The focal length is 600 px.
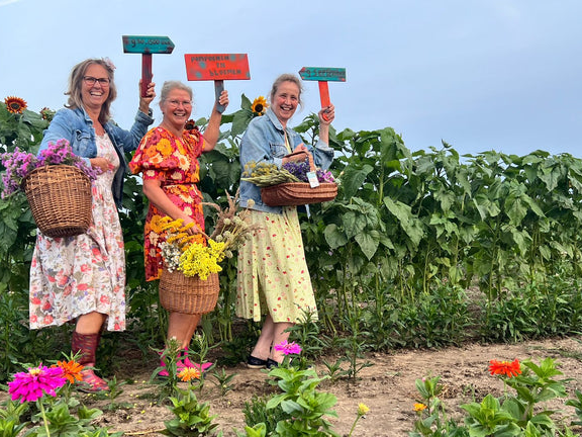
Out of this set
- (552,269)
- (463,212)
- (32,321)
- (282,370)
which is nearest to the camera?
(282,370)

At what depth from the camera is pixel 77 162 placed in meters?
3.14

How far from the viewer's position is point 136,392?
10.9 ft

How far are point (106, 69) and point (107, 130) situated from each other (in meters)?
0.35

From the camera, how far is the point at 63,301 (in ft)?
10.8

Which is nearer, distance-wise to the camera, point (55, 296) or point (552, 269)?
point (55, 296)

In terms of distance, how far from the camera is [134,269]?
13.2ft

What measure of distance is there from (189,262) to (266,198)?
25.4 inches

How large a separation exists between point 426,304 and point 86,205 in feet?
8.51

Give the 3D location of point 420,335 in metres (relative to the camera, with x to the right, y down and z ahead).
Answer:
(1.00, 0.90, 4.61)

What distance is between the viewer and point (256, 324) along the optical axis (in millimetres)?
4194

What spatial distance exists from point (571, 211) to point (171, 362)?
406 cm

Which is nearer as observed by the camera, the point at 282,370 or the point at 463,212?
the point at 282,370

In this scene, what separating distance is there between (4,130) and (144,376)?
1759mm

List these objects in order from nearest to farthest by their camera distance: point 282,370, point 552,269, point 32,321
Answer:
point 282,370 < point 32,321 < point 552,269

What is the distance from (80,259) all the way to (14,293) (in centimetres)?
101

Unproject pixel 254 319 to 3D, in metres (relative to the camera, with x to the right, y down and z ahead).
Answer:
(-0.22, 0.61, 3.64)

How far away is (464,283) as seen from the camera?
5241 mm

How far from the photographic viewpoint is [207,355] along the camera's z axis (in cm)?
416

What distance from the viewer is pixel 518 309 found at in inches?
187

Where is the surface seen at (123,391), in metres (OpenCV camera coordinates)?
(-0.95, 0.98, 3.37)

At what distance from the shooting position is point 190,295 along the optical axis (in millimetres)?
3256

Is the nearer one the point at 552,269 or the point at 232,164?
the point at 232,164
